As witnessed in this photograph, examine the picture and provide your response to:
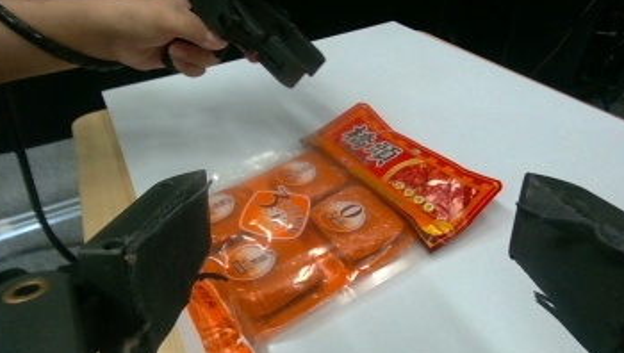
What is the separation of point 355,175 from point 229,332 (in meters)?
0.17

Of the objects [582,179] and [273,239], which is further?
[582,179]

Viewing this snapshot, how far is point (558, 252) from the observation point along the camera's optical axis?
0.08 m

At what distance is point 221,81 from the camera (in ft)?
1.78

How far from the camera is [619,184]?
1.131ft

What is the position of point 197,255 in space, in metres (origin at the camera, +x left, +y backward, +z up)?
(0.025, -0.087, -0.018)

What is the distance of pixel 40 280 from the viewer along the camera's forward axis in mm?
62

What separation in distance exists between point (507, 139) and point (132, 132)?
41.7 centimetres

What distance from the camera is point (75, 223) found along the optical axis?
1222 millimetres

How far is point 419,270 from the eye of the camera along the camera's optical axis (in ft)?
0.94

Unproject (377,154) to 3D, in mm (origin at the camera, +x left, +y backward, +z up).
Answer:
(-64, -378, 22)

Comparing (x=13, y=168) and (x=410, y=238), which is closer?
(x=410, y=238)

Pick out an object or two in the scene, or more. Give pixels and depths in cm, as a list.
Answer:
- red packet [418, 177]: 34.4 cm
- orange pack [289, 245]: 28.4 cm

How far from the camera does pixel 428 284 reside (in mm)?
276

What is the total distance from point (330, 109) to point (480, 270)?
26.1 cm

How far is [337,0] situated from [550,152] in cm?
115.3

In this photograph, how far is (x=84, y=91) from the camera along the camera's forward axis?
1.28 m

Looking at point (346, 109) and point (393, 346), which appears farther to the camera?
point (346, 109)
